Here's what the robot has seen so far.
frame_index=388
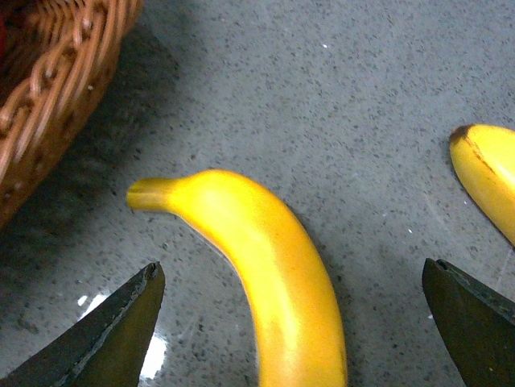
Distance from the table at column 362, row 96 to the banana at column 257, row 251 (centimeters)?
13.2 centimeters.
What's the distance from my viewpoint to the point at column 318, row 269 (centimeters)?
13.2 centimeters.
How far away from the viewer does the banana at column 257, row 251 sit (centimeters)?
13.0 centimeters.
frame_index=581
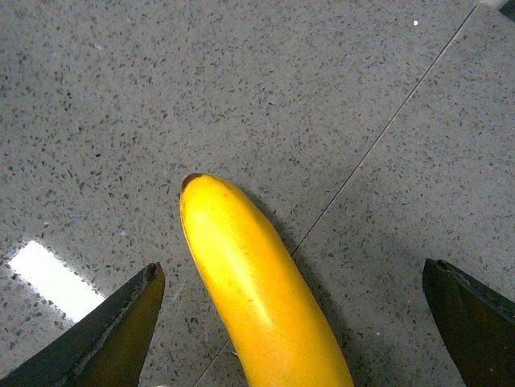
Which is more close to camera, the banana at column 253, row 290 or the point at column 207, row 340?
The banana at column 253, row 290.
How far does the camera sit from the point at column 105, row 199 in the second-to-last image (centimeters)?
17.5 centimeters.
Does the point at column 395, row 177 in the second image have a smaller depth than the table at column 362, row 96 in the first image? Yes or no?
Yes.
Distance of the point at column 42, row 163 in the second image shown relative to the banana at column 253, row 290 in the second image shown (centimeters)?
12.5 centimeters.
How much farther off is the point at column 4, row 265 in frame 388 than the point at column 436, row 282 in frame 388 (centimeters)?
6.4 centimeters.
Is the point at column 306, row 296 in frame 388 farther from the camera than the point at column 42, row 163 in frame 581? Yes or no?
No.
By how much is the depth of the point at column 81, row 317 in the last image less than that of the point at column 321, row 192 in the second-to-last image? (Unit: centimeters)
3.8 centimeters.
